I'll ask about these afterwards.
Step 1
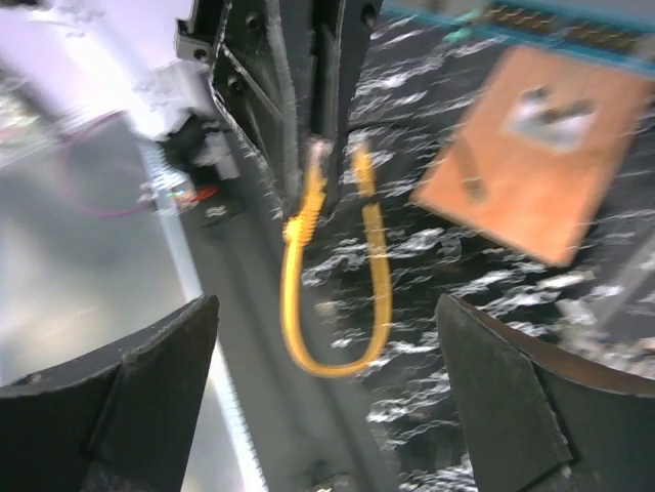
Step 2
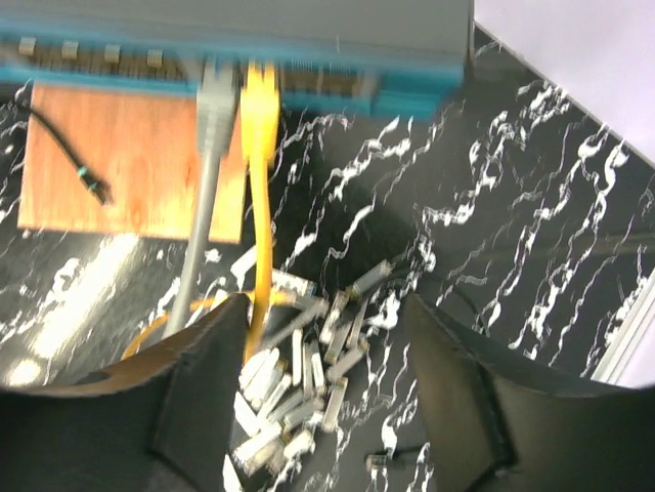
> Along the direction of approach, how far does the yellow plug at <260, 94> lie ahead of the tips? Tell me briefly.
48 mm in the pointing direction.
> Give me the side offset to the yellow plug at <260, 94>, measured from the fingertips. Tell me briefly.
It's 22 mm to the left.
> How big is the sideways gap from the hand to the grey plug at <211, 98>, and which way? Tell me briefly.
39 mm to the left to line up with the grey plug at <211, 98>.
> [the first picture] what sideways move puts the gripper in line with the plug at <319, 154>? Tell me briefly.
Probably 3 mm to the left.
